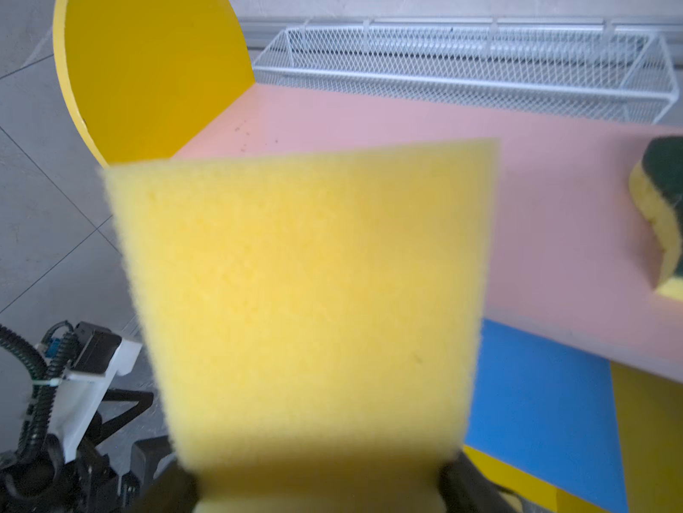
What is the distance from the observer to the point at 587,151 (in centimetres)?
22.6

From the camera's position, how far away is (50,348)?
8.00 inches

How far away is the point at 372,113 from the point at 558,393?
38.7cm

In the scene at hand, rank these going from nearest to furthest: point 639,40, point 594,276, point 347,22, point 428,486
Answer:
point 428,486 < point 594,276 < point 639,40 < point 347,22

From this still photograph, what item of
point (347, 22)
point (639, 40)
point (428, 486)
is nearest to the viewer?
point (428, 486)

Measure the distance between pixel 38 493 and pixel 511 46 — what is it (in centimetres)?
57.0

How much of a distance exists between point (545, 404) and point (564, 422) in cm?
2.3

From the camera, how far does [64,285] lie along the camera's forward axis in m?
0.518

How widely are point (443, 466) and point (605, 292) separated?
0.483 feet

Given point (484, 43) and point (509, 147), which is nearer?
point (509, 147)

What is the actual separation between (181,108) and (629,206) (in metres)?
0.339

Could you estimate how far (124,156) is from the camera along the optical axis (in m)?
0.210

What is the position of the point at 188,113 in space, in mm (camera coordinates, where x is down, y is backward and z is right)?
(-121, -253, -139)

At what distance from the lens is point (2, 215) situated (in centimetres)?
42.0

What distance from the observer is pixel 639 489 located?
0.999 ft

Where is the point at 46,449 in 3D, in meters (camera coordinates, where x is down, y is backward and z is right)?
(0.133, -0.199, -0.218)

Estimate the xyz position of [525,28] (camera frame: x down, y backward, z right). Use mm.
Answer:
(-231, -325, 200)

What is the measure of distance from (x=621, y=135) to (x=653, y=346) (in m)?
0.171

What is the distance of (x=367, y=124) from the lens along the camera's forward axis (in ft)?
0.878

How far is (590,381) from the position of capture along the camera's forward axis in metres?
0.380

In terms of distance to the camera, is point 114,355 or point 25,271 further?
point 25,271

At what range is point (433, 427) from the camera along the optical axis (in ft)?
0.212

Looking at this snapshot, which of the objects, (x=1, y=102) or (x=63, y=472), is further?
(x=1, y=102)
